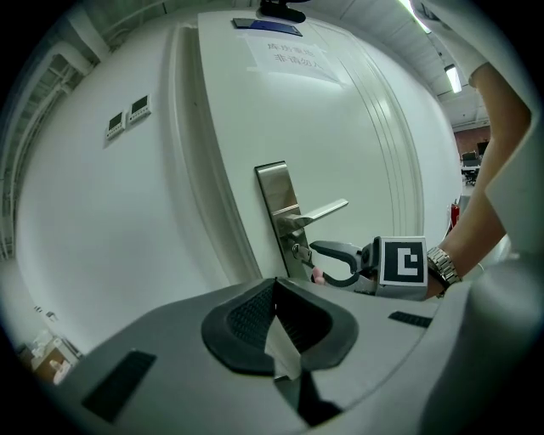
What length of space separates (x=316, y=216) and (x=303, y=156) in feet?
0.505

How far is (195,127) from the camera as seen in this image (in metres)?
0.251

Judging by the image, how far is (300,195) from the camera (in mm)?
291

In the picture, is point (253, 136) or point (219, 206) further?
point (219, 206)

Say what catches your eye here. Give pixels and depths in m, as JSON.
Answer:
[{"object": "door", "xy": [365, 128], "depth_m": 0.348}, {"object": "handle", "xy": [323, 211], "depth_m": 0.237}]

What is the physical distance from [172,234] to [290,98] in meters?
0.473

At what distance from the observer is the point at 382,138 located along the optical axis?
1.250ft

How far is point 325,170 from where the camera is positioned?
305 mm

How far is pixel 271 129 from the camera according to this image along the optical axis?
258mm

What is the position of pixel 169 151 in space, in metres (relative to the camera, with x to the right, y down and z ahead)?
(-0.266, -0.164, 0.255)

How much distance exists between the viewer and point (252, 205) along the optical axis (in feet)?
0.851

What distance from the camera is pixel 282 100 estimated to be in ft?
0.847

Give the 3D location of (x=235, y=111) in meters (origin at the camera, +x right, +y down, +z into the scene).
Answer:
(-0.085, -0.230, 0.232)

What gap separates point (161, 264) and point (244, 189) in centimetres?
32.8

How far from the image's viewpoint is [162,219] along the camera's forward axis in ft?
0.912

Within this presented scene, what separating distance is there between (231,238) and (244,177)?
147mm

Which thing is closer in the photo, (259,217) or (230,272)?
(259,217)

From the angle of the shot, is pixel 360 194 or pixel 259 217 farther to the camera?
pixel 360 194
